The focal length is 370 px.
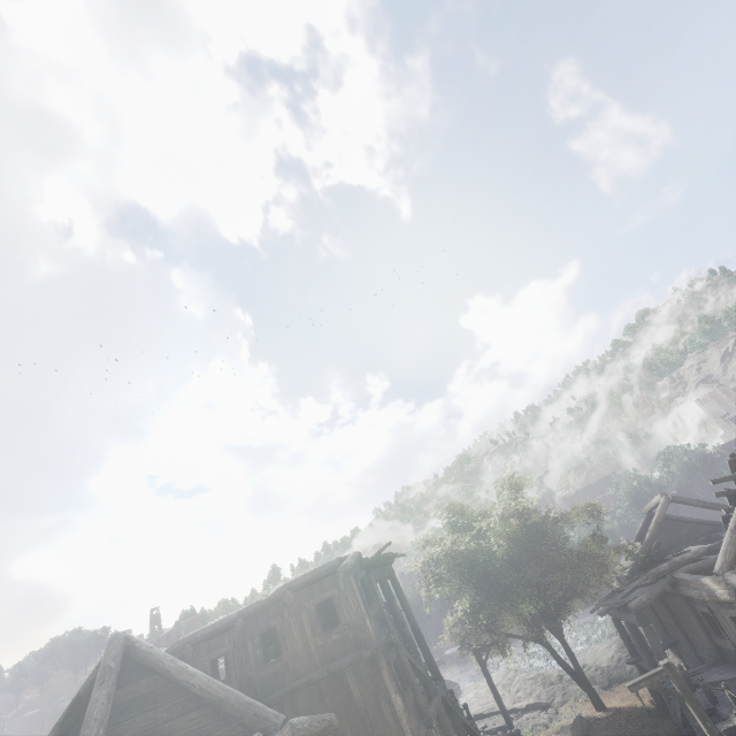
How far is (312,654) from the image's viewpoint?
12.8 m

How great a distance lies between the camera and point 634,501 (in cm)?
5475

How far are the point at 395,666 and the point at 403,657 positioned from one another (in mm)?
565

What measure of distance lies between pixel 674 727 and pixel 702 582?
8.44m

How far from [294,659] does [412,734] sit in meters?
4.35

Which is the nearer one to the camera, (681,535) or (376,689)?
(376,689)

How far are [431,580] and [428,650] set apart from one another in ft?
26.1

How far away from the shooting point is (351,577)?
44.7 feet

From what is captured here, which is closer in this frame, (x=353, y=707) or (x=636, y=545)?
(x=353, y=707)

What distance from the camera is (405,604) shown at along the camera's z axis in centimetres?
1844

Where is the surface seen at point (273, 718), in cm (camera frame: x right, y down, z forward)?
(-212, 781, 821)

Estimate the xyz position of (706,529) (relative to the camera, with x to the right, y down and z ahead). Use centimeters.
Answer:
(2272, 1084, 2469)

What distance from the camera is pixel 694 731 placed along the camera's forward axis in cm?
1598

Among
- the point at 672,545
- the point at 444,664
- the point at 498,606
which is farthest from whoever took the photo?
the point at 444,664

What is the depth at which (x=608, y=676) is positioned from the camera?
2462cm

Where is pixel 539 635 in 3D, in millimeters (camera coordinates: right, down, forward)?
(10804, 16802, 23125)

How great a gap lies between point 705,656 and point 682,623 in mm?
1264

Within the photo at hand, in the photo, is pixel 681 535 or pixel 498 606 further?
pixel 681 535

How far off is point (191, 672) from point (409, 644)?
1009cm

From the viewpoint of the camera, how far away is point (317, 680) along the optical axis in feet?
40.5

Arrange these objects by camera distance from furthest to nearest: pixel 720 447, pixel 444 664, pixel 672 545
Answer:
pixel 720 447, pixel 444 664, pixel 672 545

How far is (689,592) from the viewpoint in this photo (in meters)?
15.6

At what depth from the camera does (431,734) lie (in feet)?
38.6
